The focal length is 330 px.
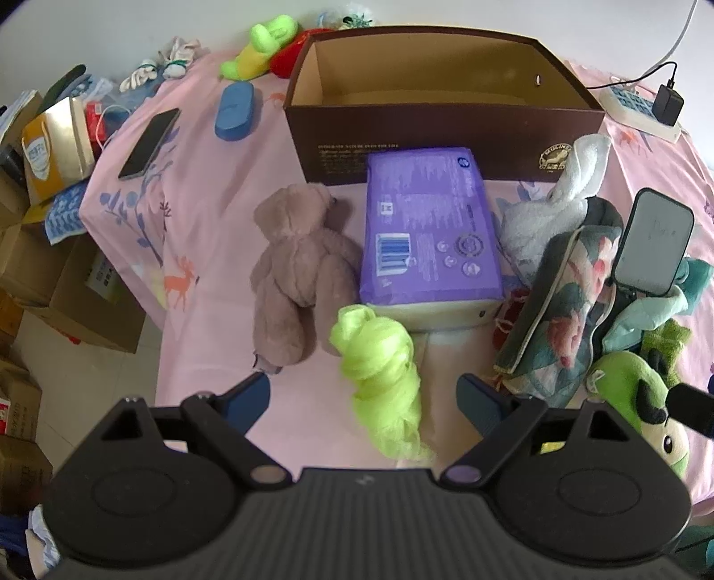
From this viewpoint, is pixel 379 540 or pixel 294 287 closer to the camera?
pixel 379 540

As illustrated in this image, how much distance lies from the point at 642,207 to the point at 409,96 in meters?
0.352

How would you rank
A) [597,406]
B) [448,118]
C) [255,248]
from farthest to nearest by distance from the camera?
[255,248]
[448,118]
[597,406]

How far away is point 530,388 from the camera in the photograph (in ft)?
0.621

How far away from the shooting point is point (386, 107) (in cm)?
23.9

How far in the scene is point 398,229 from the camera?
0.796 ft

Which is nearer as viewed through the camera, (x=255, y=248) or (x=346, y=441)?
(x=346, y=441)

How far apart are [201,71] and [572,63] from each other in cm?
80.1

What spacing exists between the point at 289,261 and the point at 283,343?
0.209 ft

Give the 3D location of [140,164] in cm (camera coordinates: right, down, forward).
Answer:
(-38.3, -22.2, 43.1)

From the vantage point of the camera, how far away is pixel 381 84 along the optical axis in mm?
411

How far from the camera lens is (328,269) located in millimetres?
251

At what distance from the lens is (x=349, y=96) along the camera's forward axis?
421 millimetres

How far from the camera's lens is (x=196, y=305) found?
0.291 metres

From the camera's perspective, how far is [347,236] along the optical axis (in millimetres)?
311

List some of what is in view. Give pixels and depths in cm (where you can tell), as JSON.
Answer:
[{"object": "white towel", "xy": [575, 174], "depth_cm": 23.1}, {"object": "pink sheet", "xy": [213, 231]}, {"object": "bear", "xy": [299, 272], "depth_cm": 25.2}, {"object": "brown box", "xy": [442, 102]}, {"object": "floral pouch", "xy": [561, 303], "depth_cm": 19.1}, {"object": "green plush", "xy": [633, 392], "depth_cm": 16.6}]

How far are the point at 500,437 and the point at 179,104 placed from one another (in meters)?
0.710

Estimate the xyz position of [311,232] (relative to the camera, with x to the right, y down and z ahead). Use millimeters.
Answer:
(-46, -52, 266)
